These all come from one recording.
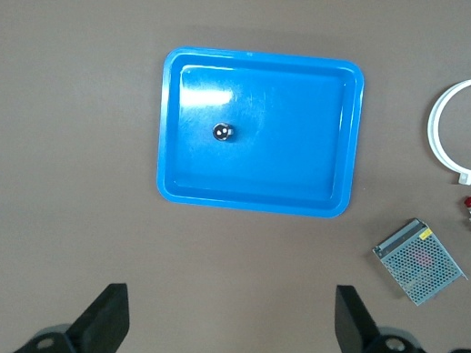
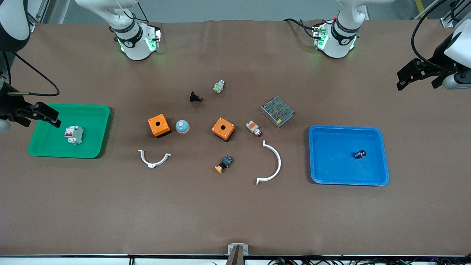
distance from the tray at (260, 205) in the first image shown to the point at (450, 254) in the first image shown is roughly 0.360 m
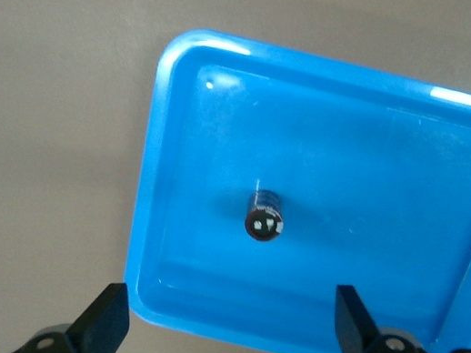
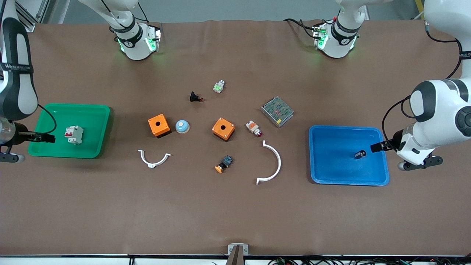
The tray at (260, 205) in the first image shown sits 0.610 m from the camera.
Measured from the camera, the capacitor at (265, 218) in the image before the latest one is 0.276 m away.
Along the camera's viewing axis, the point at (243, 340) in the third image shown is 0.329 m out.
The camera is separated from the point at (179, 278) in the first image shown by 0.670 m.
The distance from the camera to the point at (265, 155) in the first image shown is 0.622 m.
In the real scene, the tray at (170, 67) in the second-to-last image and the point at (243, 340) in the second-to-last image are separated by 0.249 m, point to point.
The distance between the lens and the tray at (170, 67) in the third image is 0.271 m.
